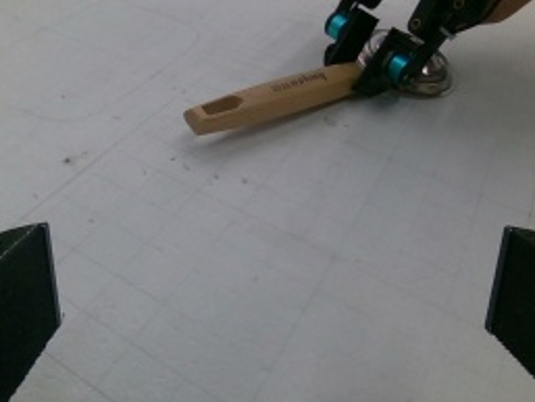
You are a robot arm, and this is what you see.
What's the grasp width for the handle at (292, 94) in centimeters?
2.0 cm.
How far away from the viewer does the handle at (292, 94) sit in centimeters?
25.2 cm.
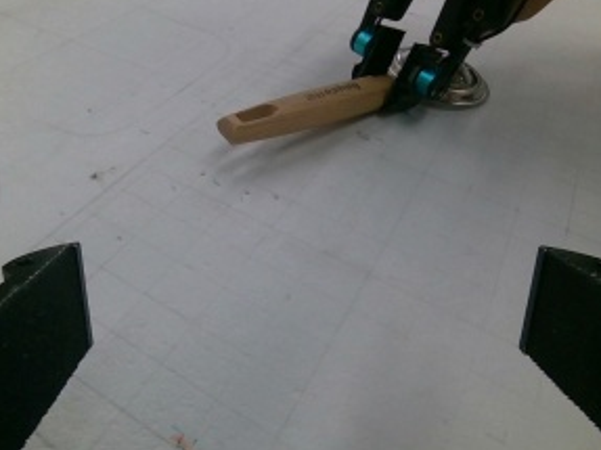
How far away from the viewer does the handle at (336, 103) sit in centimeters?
25.0 cm.
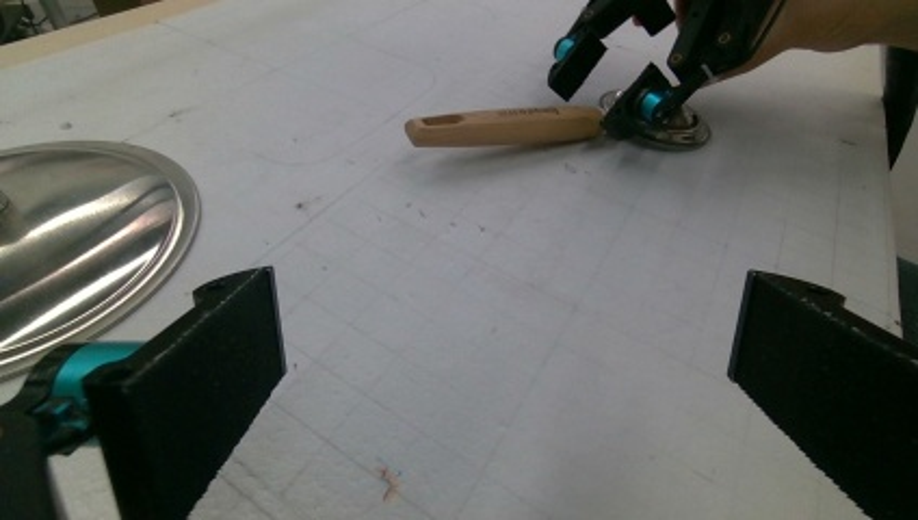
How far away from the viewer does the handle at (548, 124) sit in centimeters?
26.2 cm.
